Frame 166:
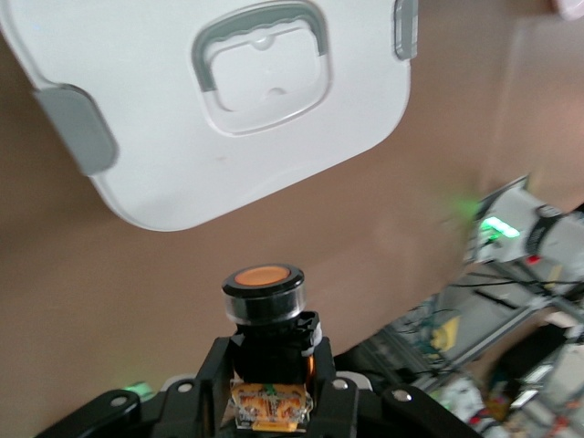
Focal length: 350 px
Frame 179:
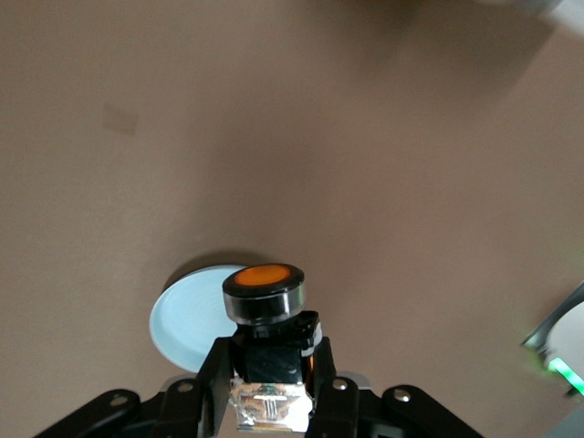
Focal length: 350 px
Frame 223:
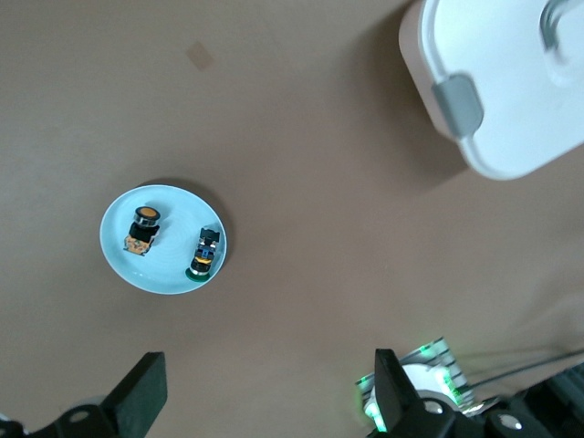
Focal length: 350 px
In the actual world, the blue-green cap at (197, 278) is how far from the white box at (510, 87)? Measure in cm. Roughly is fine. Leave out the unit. 47
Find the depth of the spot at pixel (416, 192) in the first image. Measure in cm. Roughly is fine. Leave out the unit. 73
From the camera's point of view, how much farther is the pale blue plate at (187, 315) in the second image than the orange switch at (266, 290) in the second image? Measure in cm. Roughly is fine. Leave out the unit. 31
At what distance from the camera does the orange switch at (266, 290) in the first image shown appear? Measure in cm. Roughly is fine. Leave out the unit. 14
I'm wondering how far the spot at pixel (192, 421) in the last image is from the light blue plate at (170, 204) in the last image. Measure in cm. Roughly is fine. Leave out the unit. 47
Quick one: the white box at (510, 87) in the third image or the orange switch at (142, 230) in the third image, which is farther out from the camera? orange switch
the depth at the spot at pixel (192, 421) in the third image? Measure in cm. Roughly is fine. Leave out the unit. 72
